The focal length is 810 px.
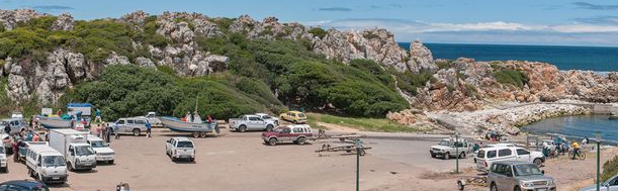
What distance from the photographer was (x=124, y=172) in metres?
41.4

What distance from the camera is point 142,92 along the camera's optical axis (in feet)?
227

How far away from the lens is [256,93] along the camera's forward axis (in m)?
80.1

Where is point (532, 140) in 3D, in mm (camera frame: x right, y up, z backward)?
(17597, -3573, -62773)

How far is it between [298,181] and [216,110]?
93.8ft

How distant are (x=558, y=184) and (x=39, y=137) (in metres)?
29.4

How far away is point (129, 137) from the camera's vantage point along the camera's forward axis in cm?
5546

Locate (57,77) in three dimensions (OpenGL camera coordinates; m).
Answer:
(-23.52, 1.67, -77.36)

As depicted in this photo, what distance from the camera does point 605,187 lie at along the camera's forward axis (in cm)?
2877

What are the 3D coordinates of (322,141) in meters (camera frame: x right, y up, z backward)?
(0.93, -3.25, -56.46)

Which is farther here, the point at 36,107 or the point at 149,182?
the point at 36,107

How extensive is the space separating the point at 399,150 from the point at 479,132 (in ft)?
71.1

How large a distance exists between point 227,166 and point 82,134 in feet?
25.6

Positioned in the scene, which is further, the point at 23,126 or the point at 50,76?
the point at 50,76

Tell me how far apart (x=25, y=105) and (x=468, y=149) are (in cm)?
4055

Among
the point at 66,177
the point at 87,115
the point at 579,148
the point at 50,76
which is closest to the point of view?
the point at 66,177

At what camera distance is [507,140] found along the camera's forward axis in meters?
61.9

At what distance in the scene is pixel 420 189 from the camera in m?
36.2

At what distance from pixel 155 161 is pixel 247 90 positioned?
114 ft

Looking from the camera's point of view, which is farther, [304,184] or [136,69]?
[136,69]

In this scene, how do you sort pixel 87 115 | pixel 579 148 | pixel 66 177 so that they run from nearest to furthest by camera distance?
pixel 66 177 → pixel 579 148 → pixel 87 115

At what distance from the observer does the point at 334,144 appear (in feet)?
182

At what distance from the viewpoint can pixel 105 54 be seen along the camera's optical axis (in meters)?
80.6
